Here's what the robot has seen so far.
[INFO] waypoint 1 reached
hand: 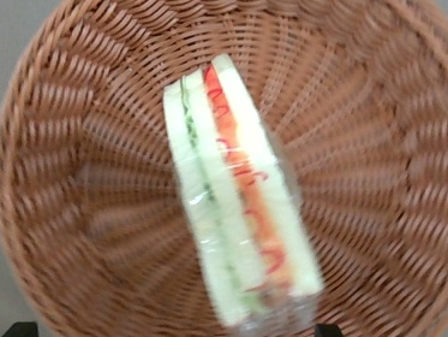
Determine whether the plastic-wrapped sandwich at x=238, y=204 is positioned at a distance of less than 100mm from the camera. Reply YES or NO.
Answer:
NO
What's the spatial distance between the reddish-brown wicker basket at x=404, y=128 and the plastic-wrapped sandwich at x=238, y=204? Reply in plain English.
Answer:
Going straight from the reddish-brown wicker basket at x=404, y=128 to the plastic-wrapped sandwich at x=238, y=204 covers 138mm.
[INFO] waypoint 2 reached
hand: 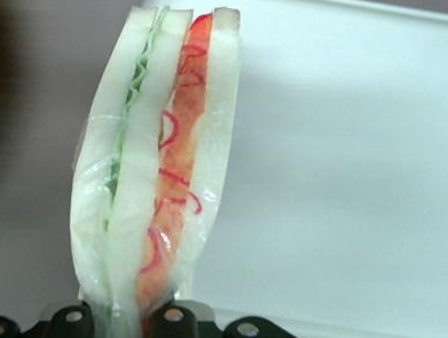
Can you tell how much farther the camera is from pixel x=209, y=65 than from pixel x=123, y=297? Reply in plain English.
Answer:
From the camera, pixel x=209, y=65 is more distant than pixel x=123, y=297 by 32mm.
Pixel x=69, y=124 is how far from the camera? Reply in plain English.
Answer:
Measured from the camera, pixel x=69, y=124 is 303mm away.
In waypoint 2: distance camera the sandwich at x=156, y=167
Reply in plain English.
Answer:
The scene depth at the sandwich at x=156, y=167 is 134mm.
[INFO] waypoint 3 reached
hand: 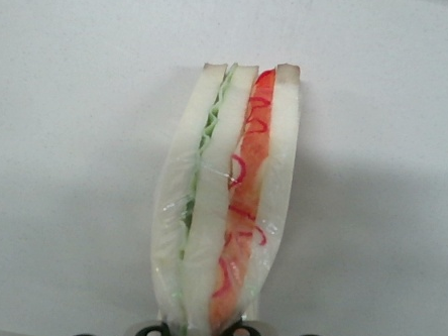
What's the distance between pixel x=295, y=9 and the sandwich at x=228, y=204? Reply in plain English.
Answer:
The estimated distance from the sandwich at x=228, y=204 to pixel x=295, y=9 is 113mm.
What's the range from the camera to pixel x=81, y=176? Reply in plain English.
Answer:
Seen from the camera, pixel x=81, y=176 lies at a depth of 227mm.
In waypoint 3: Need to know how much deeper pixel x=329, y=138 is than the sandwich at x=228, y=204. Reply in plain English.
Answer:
Pixel x=329, y=138 is more remote from the camera than the sandwich at x=228, y=204 by 65mm.
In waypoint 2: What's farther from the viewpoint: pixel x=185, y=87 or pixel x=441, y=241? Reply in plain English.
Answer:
Comparing pixel x=441, y=241 and pixel x=185, y=87, the more distant object is pixel x=441, y=241.
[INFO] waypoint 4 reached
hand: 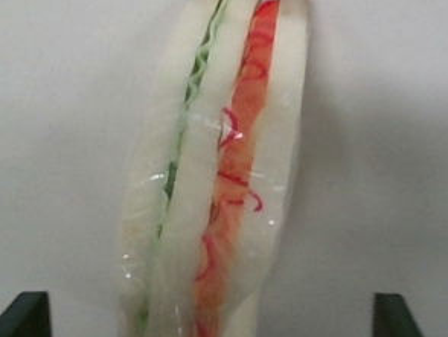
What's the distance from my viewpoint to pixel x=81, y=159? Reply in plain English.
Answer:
From where the picture was taken, pixel x=81, y=159 is about 257mm away.
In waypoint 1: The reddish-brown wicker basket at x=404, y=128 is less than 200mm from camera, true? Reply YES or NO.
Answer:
NO
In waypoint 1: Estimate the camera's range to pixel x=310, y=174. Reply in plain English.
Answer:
Along the camera's viewing axis, pixel x=310, y=174 is 303mm out.
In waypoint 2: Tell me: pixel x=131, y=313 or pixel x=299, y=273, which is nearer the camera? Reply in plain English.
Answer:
When pixel x=131, y=313 and pixel x=299, y=273 are compared by distance to the camera, the closer is pixel x=131, y=313.
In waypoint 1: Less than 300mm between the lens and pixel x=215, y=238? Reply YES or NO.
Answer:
YES
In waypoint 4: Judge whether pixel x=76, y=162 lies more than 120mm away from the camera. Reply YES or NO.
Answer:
YES
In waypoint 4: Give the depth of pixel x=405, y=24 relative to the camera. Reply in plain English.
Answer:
The distance between the lens and pixel x=405, y=24 is 219mm.
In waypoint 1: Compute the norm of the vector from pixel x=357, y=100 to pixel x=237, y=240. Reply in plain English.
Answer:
Between pixel x=357, y=100 and pixel x=237, y=240, the distance is 137mm.
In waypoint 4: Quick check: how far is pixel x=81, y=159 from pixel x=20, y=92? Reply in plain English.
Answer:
Measured in 3D, the distance from pixel x=81, y=159 to pixel x=20, y=92 is 38mm.
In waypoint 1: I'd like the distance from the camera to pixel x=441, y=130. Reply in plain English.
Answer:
Judging by eye, pixel x=441, y=130 is 272mm from the camera.
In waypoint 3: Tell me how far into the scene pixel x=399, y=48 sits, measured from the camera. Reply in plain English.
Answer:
Looking through the camera, pixel x=399, y=48 is about 200mm away.
